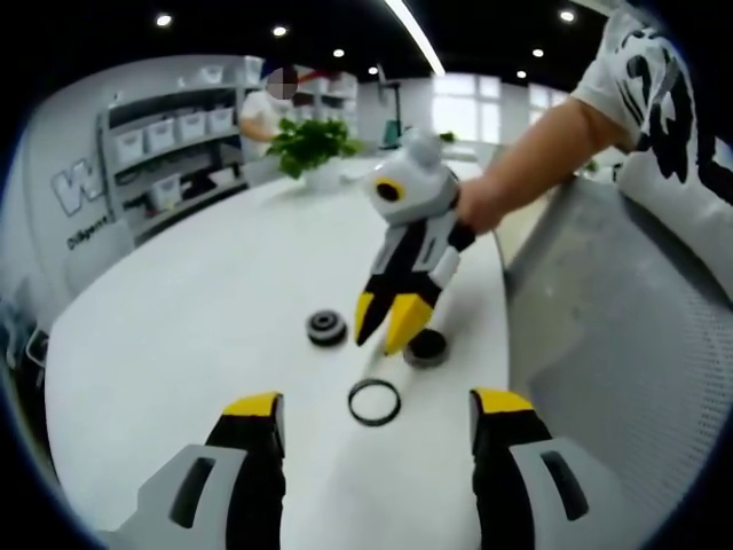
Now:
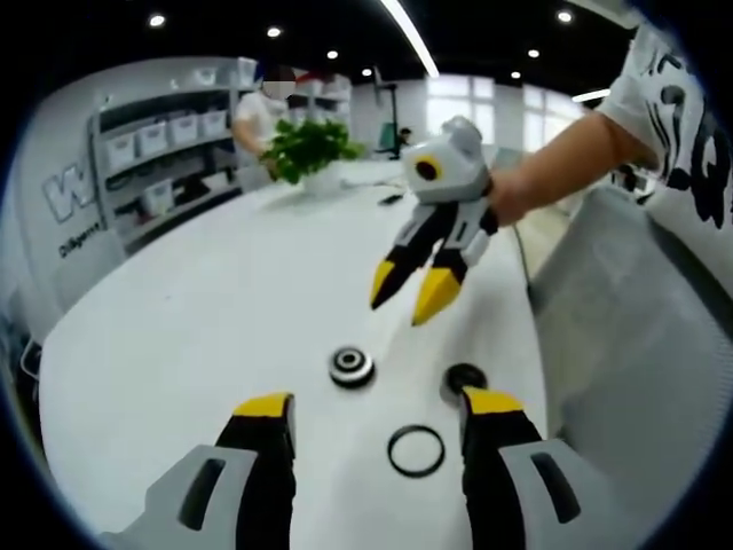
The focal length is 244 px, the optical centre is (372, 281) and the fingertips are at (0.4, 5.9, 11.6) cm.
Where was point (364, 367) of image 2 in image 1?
[337, 326]
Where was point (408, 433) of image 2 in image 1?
[368, 386]
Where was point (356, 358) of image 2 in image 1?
[330, 319]
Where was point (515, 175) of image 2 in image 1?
[486, 180]
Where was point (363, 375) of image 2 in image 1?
[335, 333]
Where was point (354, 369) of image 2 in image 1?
[327, 328]
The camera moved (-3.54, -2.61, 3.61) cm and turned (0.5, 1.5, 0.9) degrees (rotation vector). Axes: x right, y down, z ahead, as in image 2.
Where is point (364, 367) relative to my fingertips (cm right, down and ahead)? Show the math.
Same point in image 1: (337, 326)
Lens distortion: small
With the camera's turn undone = (337, 326) rotated by (-0.5, -1.5, -0.9) degrees = (331, 329)
Parallax in y = 329 - 367 = -38 px
Pixels from centre = 329 - 281 = 48 px
Depth = (focal length · move down - pixels from centre · move ahead) / parallax = (244 · (-2.61) - 48 · 3.61) / (-38) = (-636.84 - 173.28) / (-38) = -810.12 / (-38) = 21.3 cm
Right of the camera ≈ -0.7 cm
Down from the camera ≈ 7.9 cm
From the fingertips = (right, down, depth) - fingertips = (-0.7, 7.9, 21.3) - (0.4, 5.9, 11.6) = (-1.1, 2.0, 9.7) cm
Between the fingers? no
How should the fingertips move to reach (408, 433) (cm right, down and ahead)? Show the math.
Same point in image 1: (368, 386)
Lens distortion: too large to triangulate
Depth by eye ≈ 16.7 cm
Right of the camera ≈ 2.9 cm
Down from the camera ≈ 12.3 cm
From the fingertips = (right, down, depth) - fingertips = (2.9, 12.3, 16.7) - (0.4, 5.9, 11.6) = (2.5, 6.4, 5.1) cm
Between the fingers? no
